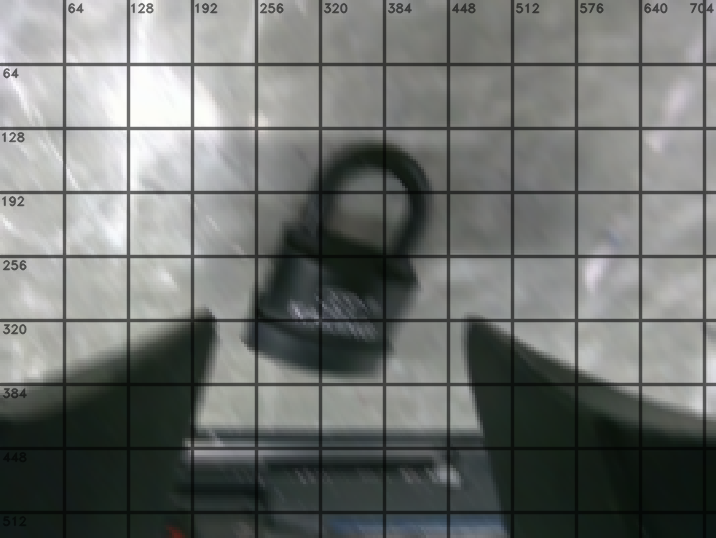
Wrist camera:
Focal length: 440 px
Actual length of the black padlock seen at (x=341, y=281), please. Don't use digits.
eighty-seven millimetres
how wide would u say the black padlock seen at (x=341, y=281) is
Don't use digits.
fifty-two millimetres
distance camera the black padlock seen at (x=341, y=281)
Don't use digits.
one hundred fifty-two millimetres
